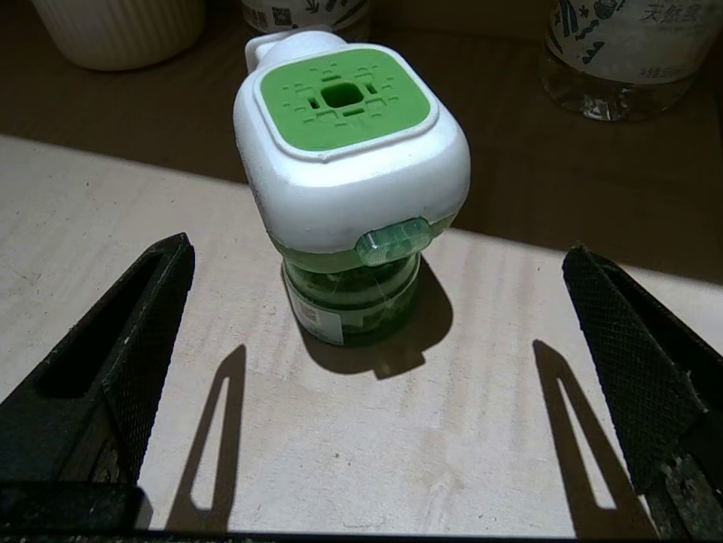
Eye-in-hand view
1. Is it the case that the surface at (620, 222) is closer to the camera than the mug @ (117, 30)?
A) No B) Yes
B
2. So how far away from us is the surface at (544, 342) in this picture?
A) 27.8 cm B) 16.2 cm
B
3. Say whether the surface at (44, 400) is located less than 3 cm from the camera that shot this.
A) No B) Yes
A
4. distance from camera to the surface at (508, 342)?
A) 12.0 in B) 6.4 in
B
